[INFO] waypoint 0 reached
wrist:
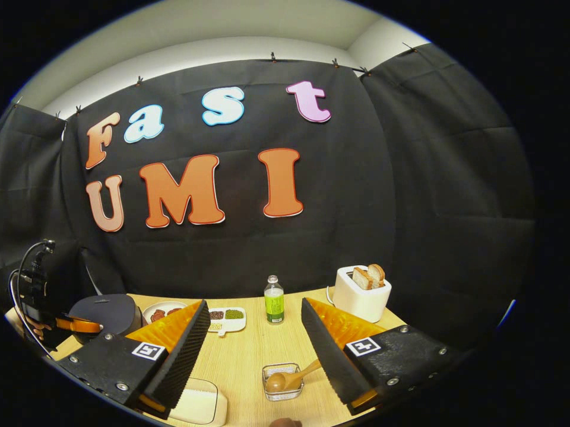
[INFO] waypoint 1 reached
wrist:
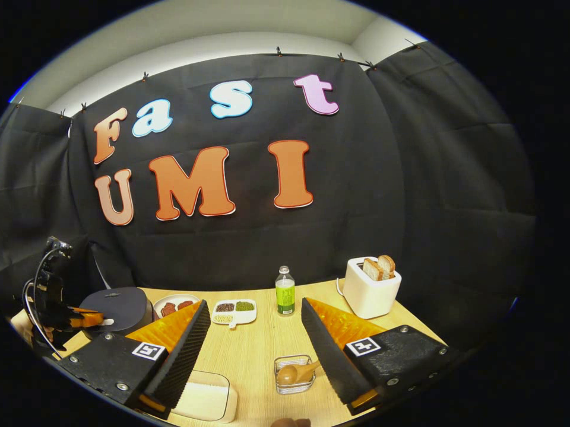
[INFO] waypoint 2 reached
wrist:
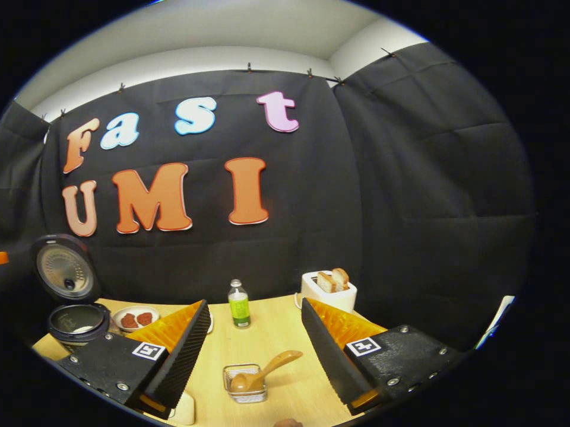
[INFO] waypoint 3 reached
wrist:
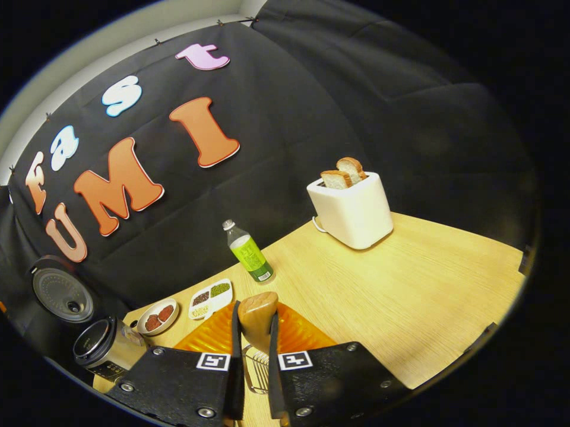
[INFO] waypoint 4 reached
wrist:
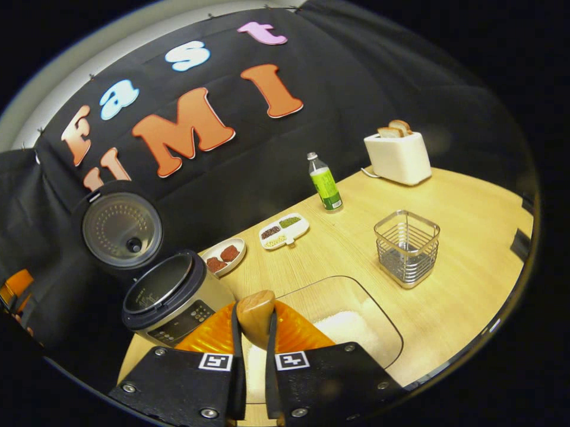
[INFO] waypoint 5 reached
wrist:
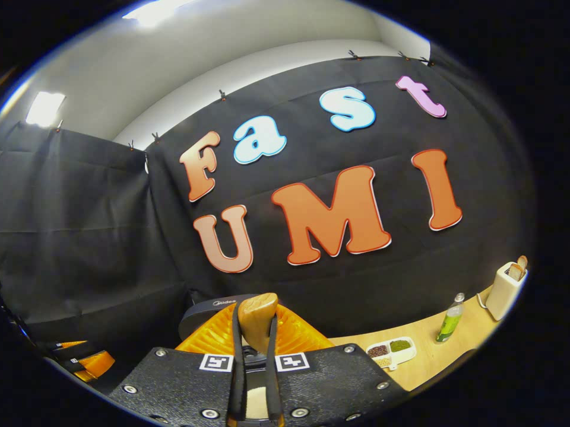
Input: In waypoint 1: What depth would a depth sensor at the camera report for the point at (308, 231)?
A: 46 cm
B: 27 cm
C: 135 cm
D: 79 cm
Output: D
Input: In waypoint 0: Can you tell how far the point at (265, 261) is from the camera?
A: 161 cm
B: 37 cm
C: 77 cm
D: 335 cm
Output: C
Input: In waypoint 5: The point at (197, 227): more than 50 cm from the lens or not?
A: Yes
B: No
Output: A
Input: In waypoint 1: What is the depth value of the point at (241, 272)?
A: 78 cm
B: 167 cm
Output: A
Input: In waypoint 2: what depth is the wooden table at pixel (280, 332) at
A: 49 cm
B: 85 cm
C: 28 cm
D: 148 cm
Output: A
